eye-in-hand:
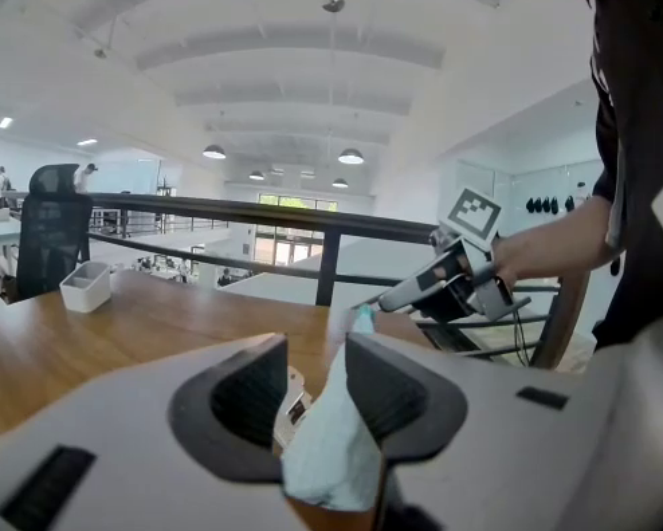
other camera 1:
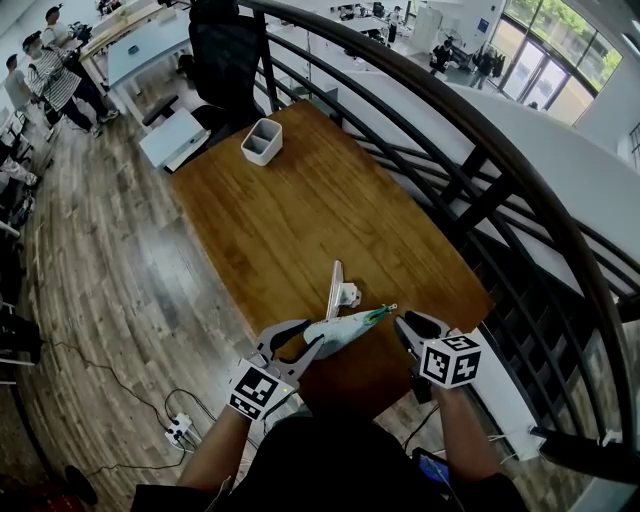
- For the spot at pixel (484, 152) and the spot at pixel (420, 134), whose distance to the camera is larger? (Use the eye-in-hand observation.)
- the spot at pixel (420, 134)
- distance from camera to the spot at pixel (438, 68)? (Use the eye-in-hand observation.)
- 2.06 meters
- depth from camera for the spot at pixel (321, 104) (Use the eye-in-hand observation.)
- 3.36 meters
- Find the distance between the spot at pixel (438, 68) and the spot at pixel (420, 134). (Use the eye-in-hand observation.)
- 1.27 meters
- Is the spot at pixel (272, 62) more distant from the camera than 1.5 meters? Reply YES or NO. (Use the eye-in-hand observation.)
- YES
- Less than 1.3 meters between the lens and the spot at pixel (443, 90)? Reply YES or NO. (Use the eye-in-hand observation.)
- NO
